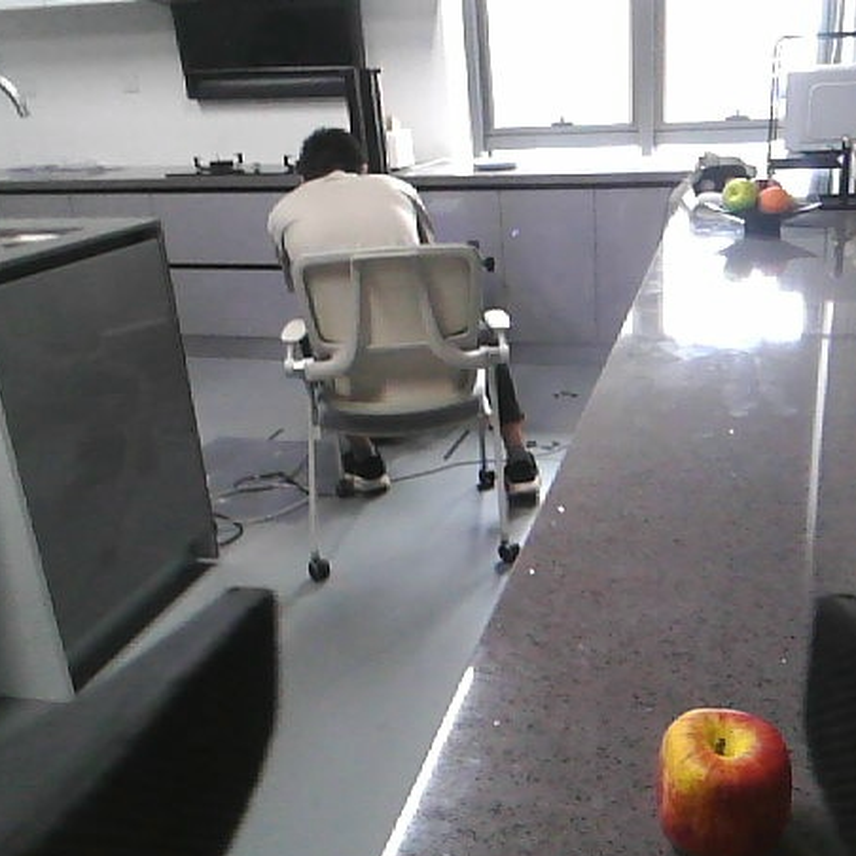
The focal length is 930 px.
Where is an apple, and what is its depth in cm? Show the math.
Pixel: (722, 784)
Opposite edges: (658, 788), (792, 788)
Size in the image = 792 - 658 = 134 px
Real size ≈ 6.6 cm
Depth = focal length × real size / size in the image = 930 × 6.6 / 134 = 45.8 cm
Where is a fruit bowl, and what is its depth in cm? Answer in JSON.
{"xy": [758, 199], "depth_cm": 225.5}
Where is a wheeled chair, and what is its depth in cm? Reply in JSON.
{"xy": [396, 362], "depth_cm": 231.5}
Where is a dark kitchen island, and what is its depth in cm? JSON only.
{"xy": [78, 436], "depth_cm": 204.0}
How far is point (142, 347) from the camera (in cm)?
224.6
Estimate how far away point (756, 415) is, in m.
1.11
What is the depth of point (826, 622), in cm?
11.9
